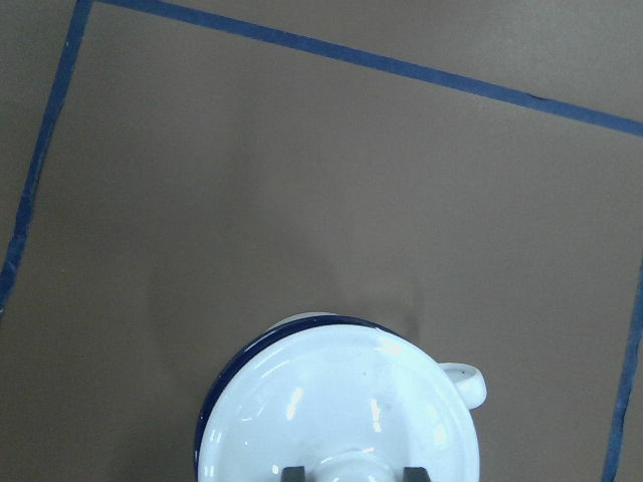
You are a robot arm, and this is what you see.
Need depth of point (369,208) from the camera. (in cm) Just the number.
29.4
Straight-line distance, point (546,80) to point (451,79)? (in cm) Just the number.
6.4
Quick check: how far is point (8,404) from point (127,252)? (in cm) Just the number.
11.2
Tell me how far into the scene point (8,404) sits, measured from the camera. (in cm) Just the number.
27.3
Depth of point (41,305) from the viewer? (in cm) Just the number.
27.8
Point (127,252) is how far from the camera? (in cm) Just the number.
28.3
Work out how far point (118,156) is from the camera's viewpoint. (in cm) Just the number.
28.6
